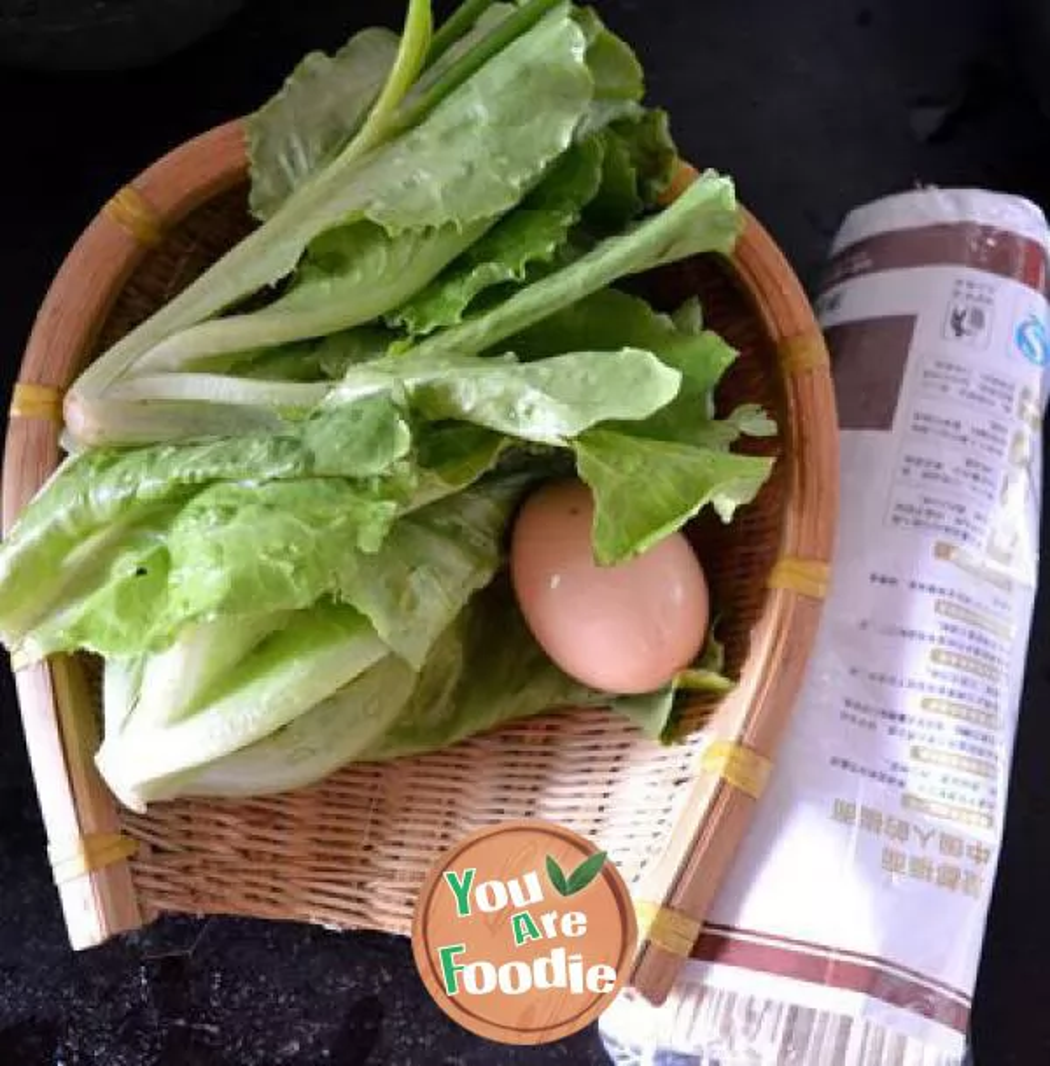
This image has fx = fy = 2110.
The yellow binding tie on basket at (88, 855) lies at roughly 0.515 m from the camera.
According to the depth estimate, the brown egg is 0.523 m from the camera.
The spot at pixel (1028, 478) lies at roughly 0.582 m from the camera.
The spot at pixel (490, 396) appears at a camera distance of 0.486 m.
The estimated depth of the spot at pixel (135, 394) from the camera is 0.510 m.
